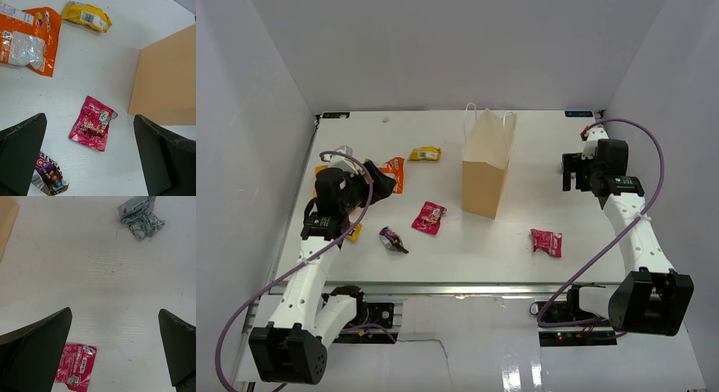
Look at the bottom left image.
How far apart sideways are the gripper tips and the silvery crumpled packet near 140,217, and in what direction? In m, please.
0.038 metres to the right to line up with the silvery crumpled packet near 140,217.
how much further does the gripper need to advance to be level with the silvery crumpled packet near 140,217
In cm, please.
20.4 centimetres ahead.
